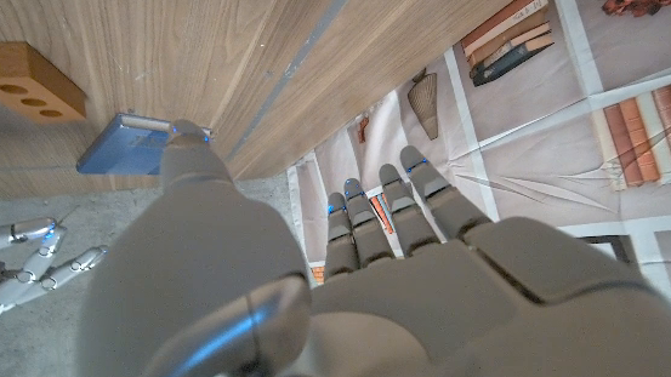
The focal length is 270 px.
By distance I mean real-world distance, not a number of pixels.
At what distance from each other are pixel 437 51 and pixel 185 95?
1.491 feet

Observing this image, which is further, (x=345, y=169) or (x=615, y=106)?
(x=345, y=169)

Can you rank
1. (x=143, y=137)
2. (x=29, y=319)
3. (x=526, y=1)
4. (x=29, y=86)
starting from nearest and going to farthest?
1. (x=29, y=86)
2. (x=526, y=1)
3. (x=143, y=137)
4. (x=29, y=319)

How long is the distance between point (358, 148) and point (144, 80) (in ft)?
1.58

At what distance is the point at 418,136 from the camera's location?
0.59 m

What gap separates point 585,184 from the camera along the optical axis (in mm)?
371

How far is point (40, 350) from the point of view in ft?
2.18

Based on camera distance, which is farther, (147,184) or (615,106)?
(147,184)

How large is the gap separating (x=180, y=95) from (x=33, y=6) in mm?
187

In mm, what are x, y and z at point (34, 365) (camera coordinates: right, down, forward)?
(-714, 387, 655)

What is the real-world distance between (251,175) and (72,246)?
516mm

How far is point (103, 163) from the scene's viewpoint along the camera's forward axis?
56.8 centimetres

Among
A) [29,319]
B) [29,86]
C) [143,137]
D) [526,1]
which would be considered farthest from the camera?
[29,319]

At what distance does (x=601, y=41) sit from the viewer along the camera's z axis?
13.59 inches

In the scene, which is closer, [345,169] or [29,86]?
[29,86]

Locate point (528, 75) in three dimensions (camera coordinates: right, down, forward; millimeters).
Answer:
(300, -161, 414)

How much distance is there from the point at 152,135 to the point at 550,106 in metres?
0.67

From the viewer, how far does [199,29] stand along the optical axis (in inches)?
13.19

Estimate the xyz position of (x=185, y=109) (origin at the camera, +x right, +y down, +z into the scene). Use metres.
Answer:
(-0.268, -0.129, 0.491)

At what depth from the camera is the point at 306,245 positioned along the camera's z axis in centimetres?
98.9

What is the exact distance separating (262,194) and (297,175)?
0.561 feet

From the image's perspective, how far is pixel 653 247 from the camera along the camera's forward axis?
32.4 cm

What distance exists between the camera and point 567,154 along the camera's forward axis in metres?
0.38
